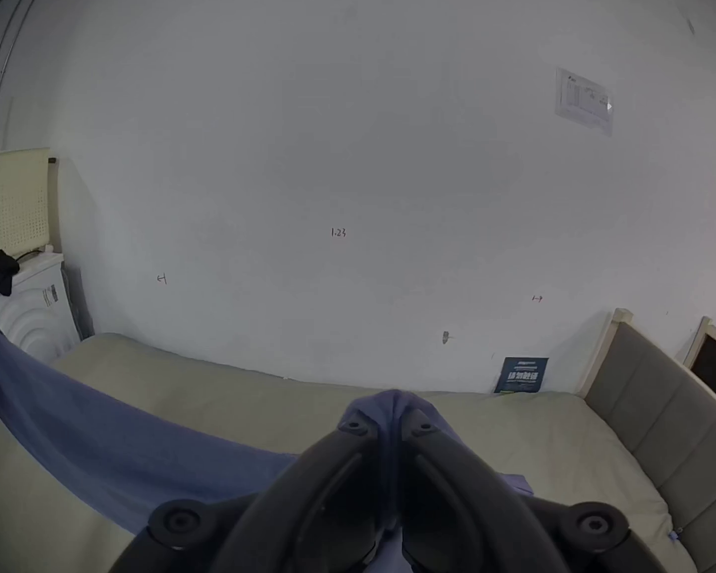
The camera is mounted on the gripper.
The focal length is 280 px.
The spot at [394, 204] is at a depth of 702 mm.
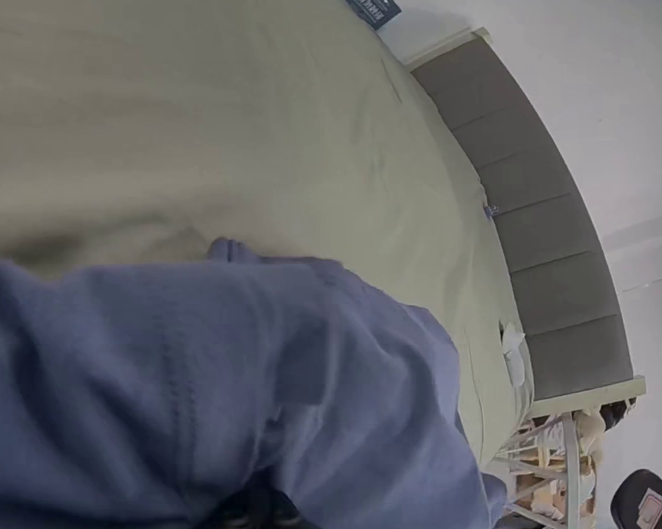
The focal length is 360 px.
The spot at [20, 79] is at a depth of 77 mm.
